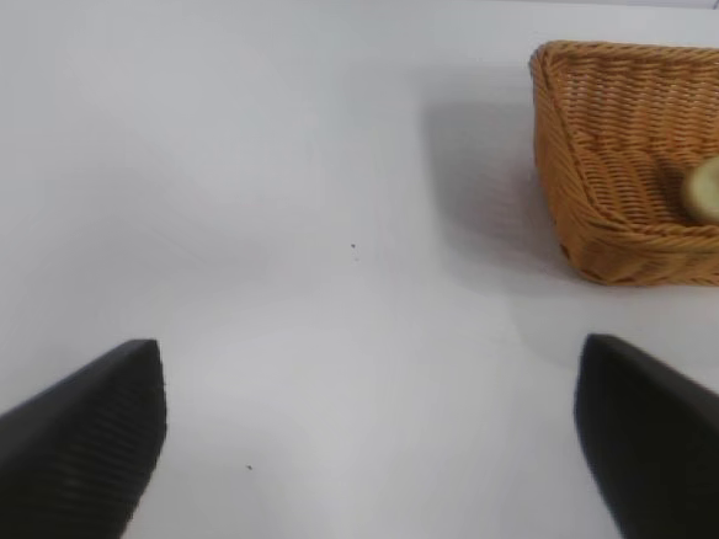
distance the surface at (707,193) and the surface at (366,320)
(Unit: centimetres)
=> 26.7
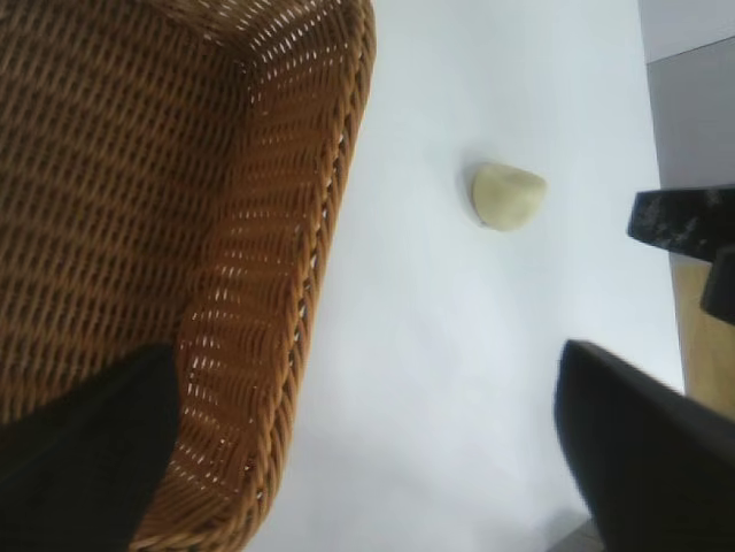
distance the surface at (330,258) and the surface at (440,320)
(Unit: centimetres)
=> 11.6
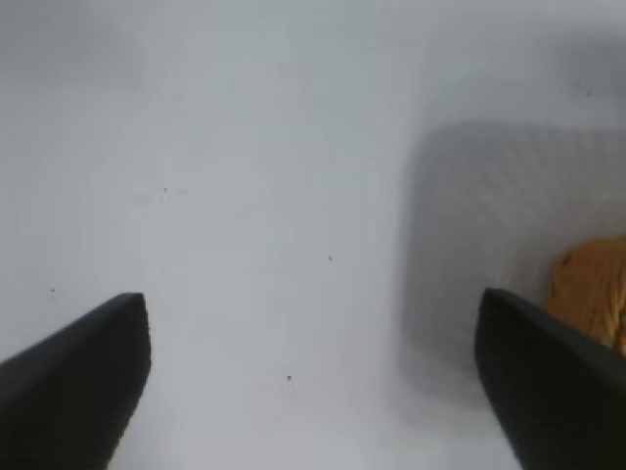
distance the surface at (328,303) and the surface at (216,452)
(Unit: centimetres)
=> 11.9
